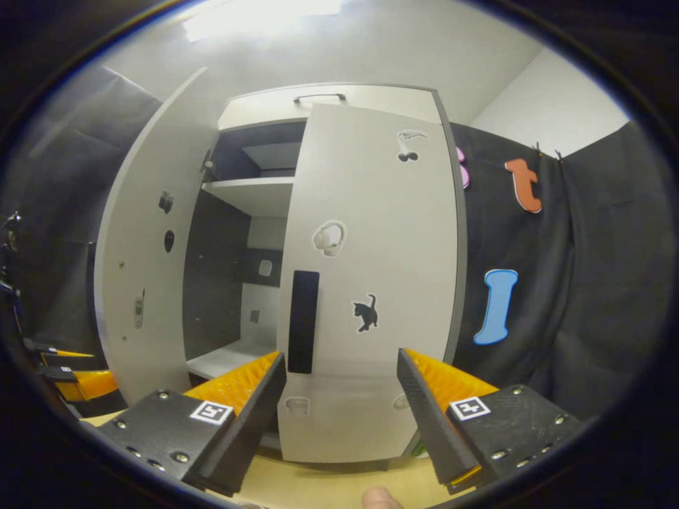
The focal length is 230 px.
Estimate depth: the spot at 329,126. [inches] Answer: 12.9 inches, roughly.
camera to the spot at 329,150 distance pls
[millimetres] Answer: 322 millimetres.
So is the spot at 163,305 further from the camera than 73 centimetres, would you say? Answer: No.
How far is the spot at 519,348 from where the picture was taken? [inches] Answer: That's 23.7 inches.
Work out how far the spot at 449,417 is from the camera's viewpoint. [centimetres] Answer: The depth is 6.1 centimetres.
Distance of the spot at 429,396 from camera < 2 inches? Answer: No.
